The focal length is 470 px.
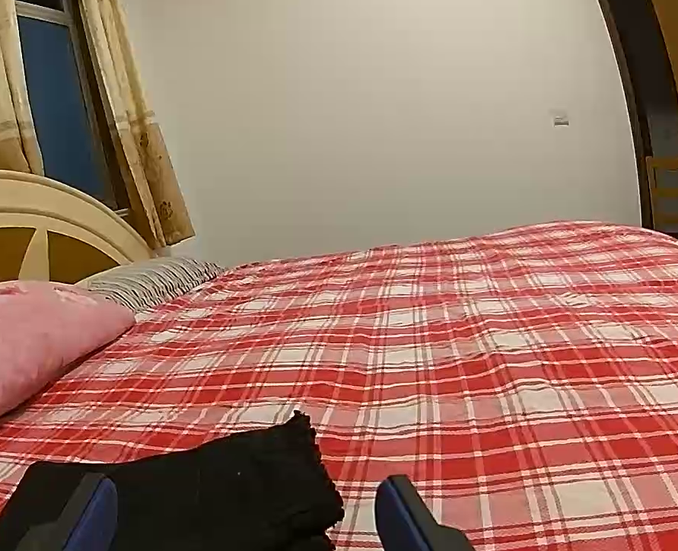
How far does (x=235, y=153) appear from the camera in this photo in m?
2.312

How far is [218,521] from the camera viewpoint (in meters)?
0.293

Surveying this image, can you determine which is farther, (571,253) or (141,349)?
(571,253)

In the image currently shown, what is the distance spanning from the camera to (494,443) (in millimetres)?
412

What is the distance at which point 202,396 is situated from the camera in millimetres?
608

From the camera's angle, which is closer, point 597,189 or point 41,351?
point 41,351

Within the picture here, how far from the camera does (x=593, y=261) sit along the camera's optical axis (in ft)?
3.250

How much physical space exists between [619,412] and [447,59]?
2.182m

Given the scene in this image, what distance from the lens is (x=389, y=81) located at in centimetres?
221.9

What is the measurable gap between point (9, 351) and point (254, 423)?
1.462 ft

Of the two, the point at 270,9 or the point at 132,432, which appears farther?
the point at 270,9

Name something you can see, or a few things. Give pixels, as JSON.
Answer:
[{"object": "window", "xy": [56, 87]}]

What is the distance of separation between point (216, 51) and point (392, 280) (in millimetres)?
1833

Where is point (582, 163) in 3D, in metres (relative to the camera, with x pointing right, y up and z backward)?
(1.310, 0.635, -2.206)

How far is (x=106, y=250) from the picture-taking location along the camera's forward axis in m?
1.600

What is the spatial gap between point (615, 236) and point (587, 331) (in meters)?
0.765

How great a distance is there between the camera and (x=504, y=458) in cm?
38.6

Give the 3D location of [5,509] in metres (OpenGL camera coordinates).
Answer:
(-0.303, -0.209, -0.309)
